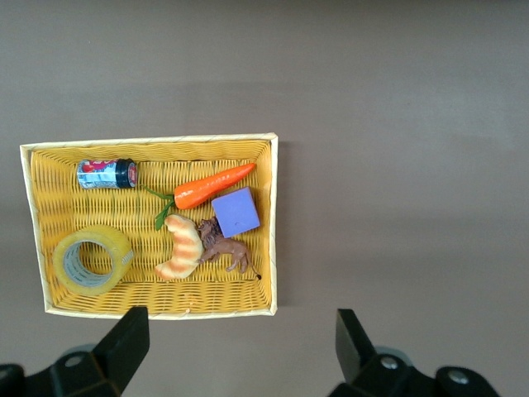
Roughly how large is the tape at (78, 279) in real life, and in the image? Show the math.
Real size ≈ 10.8 cm
Edge pixels: (80, 231), (107, 290)
Size in pixels = √((107 − 80)² + (290 − 231)²) = 65 px
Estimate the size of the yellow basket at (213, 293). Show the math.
Real size ≈ 38.0 cm
Edge pixels: (33, 233), (275, 224)
Size in pixels = √((275 − 33)² + (233 − 224)²) = 242 px
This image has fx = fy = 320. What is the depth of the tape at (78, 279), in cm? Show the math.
Distance = focal length × real size ÷ size in pixels = 320 × 10.8 ÷ 65 = 53.2 cm
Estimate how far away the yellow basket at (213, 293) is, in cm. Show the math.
Distance = focal length × real size ÷ size in pixels = 320 × 38.0 ÷ 242 = 50.2 cm
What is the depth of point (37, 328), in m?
0.591
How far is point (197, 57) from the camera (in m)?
0.522
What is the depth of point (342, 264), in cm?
57.0
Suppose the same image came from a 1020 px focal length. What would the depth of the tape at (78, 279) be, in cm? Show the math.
Distance = focal length × real size ÷ size in pixels = 1020 × 10.8 ÷ 65 = 169.5 cm
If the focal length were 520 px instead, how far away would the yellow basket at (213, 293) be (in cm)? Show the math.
Distance = focal length × real size ÷ size in pixels = 520 × 38.0 ÷ 242 = 81.7 cm
